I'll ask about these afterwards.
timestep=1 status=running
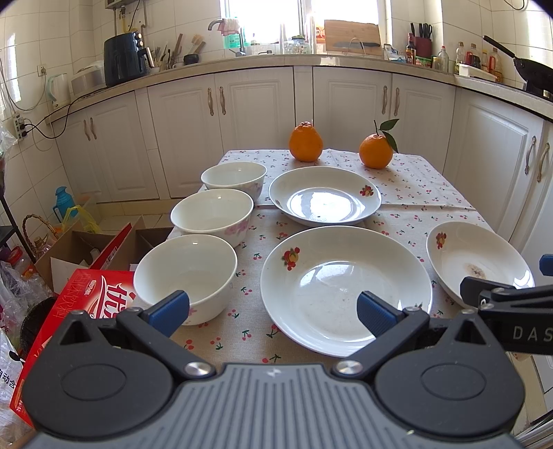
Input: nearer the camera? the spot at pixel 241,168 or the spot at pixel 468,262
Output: The spot at pixel 468,262.
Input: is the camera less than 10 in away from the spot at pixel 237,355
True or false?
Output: True.
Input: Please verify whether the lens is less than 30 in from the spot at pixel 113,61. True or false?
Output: False.
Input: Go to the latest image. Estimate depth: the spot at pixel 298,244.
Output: Roughly 12.4 in.
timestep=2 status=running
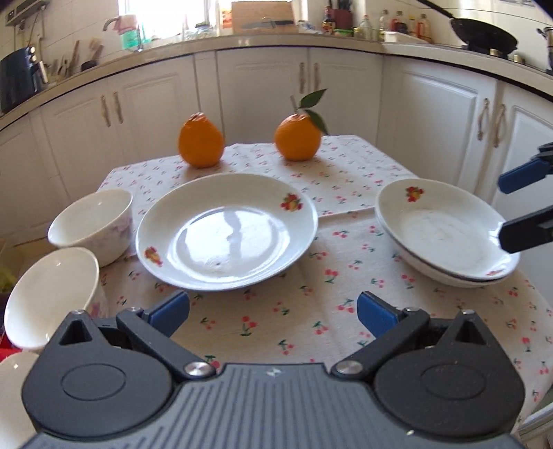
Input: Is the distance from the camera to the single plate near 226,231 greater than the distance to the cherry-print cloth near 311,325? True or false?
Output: True.
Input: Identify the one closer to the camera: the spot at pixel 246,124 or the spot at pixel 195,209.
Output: The spot at pixel 195,209.
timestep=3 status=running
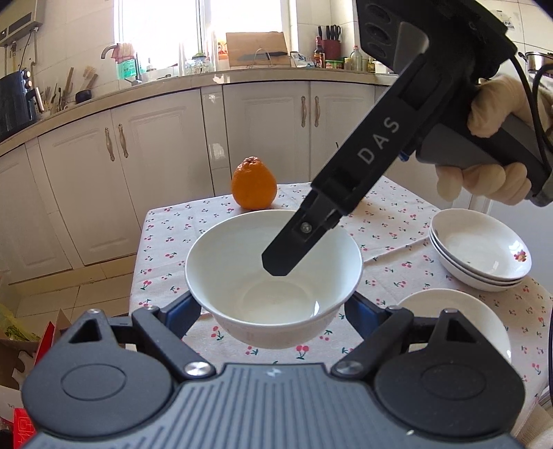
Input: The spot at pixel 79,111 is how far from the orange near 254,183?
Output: Roughly 33.5 in.
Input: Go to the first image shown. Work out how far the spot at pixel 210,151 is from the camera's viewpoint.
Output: Roughly 50.7 in.
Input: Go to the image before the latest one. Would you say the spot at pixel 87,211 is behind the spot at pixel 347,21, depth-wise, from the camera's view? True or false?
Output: False.
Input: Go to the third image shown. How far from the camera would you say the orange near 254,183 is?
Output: Roughly 17.1 in.
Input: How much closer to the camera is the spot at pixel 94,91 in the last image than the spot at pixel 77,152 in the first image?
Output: 10.1 in.
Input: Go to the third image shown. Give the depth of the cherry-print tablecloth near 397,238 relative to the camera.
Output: Roughly 15.1 in.
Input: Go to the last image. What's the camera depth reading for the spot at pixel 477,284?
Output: Roughly 9.6 in.
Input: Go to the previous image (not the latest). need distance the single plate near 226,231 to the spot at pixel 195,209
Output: Roughly 2.2 in.
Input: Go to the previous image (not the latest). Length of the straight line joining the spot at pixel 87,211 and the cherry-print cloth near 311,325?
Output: Roughly 11.4 in.
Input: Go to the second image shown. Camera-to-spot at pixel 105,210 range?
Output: Roughly 10.7 in.
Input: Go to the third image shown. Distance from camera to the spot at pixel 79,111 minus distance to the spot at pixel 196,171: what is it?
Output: Roughly -13.8 in.
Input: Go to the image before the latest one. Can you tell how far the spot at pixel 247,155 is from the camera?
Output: Roughly 18.2 in.
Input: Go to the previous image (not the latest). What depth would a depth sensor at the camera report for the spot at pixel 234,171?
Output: Roughly 16.3 in.
